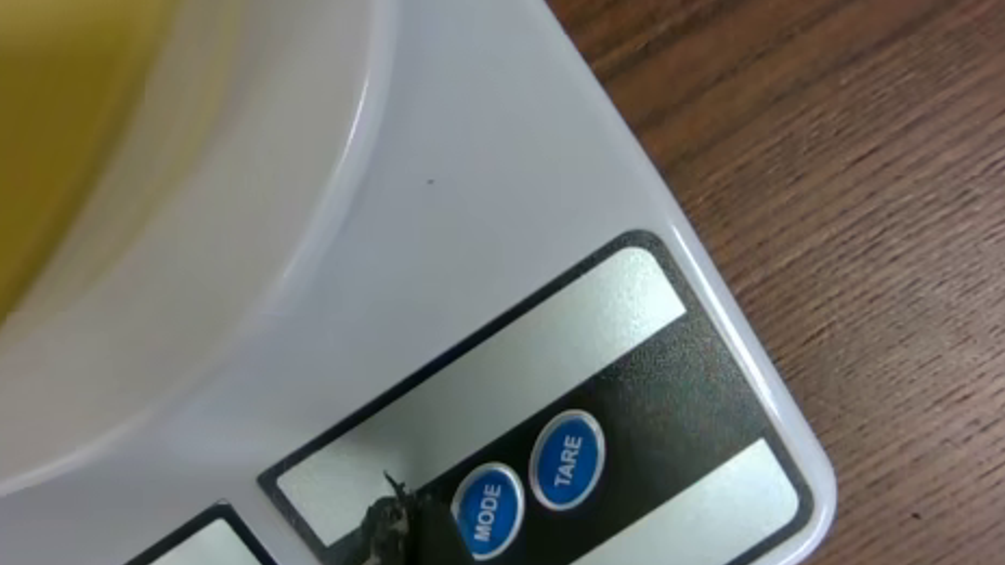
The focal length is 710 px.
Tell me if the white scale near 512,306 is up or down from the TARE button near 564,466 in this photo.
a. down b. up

b

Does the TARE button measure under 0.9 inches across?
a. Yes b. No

a

